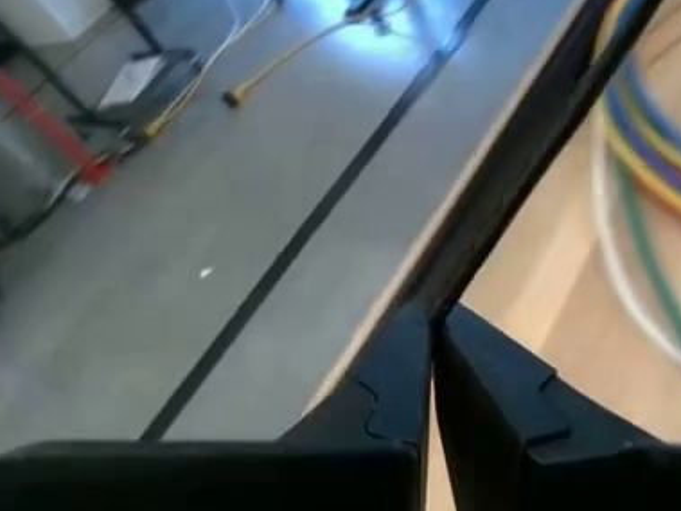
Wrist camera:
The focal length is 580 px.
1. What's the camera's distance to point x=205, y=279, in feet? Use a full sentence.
In camera coordinates, point x=205, y=279 has a depth of 6.0 ft.
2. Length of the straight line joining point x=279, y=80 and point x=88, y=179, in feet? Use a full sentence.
The estimated distance from point x=88, y=179 to point x=279, y=80 is 3.4 ft.
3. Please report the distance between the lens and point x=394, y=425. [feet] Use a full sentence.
The distance from the camera to point x=394, y=425 comes out to 0.2 ft.
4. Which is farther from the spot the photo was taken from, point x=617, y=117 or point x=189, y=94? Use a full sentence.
Measured from the camera, the farther of point x=617, y=117 and point x=189, y=94 is point x=189, y=94.
